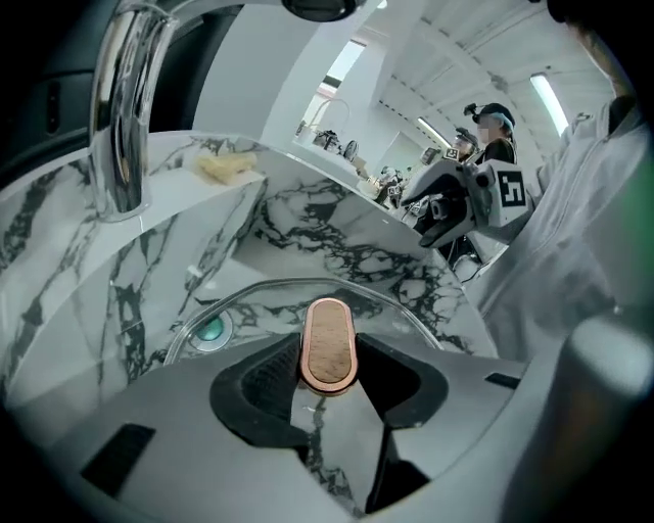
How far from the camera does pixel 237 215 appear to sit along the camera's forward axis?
8.00 inches

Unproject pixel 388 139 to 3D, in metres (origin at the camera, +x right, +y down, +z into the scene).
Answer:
(1.672, -3.266, 3.256)

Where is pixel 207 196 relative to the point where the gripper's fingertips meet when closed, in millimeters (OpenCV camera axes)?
(-124, -120, 15)

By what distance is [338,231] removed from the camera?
0.286 meters

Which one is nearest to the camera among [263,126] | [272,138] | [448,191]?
[448,191]

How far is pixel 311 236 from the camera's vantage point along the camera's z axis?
0.300 meters

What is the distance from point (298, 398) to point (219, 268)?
22.3 cm

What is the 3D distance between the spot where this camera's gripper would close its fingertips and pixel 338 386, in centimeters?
4.1

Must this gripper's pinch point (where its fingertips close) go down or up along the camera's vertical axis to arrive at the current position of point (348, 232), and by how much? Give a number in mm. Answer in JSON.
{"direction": "up", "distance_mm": 112}

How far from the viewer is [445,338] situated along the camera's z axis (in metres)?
0.174

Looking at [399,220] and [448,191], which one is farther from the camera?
[399,220]

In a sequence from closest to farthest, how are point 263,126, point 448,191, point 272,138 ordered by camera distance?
point 448,191, point 263,126, point 272,138

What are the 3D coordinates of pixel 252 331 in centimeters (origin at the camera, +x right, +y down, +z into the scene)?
(-9.8, 9.3, 19.0)

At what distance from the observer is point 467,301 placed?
16.6 centimetres

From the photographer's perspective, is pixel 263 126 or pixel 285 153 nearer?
pixel 285 153

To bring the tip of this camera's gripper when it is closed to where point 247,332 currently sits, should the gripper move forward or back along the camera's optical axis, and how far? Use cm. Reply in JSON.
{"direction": "forward", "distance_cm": 7.6}

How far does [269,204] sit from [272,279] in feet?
0.453

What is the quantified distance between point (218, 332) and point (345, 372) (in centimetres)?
17.5

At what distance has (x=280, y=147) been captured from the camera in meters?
0.418

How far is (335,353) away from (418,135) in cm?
518.5

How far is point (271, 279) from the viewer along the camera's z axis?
261mm

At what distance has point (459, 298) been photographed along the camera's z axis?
0.593 ft

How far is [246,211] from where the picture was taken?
22.6cm

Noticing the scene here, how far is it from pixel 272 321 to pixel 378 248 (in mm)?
231

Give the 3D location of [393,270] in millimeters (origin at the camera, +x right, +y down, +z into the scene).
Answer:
(150, 15, 322)

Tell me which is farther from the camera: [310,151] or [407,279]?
[310,151]

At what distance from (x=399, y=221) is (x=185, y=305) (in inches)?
13.96
